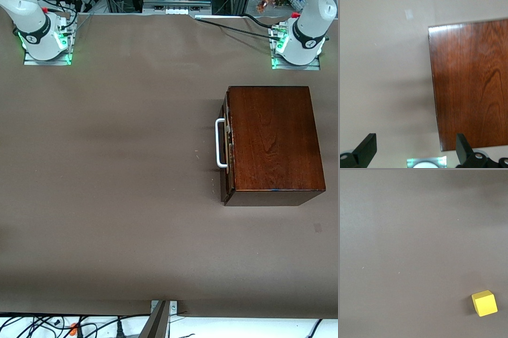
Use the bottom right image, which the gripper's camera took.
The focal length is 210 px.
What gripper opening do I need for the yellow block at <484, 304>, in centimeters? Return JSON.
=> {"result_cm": 5.7}
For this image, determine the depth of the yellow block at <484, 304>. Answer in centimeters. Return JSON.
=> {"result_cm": 54.6}
